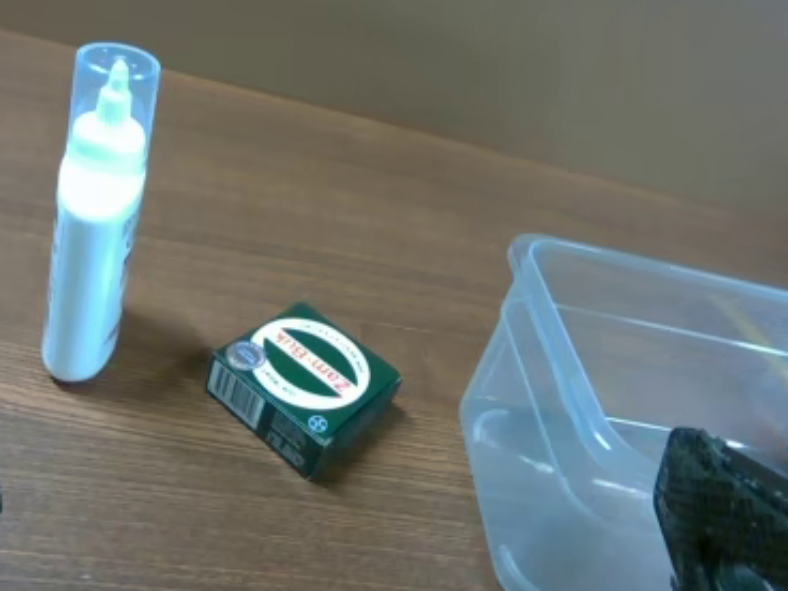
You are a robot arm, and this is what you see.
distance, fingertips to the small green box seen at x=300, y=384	20.5 centimeters
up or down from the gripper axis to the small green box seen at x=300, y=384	down
